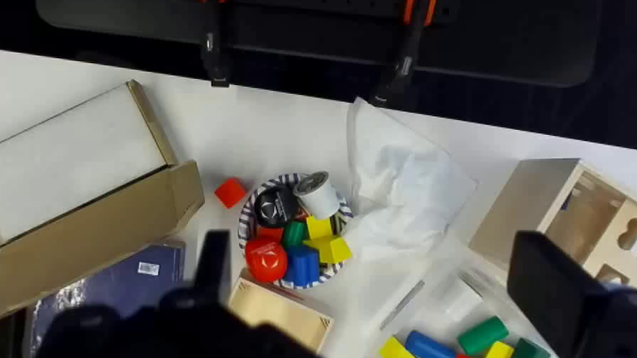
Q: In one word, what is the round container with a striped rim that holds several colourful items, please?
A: Bowl
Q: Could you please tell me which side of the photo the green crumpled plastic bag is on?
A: The crumpled bag is white rather than green, and it is just right of the centre.
Q: How far off is the crumpled white bag near (x=401, y=182) from whoever took this picture, in m?
A: 0.69m
Q: How much more distant from the viewpoint is the surface at (x=514, y=343) than the surface at (x=57, y=285), in m?
A: 0.20m
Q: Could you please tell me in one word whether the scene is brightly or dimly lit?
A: Brightly
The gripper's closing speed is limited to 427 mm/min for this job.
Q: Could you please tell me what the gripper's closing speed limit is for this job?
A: The gripper's closing speed limit is 427 mm/min.
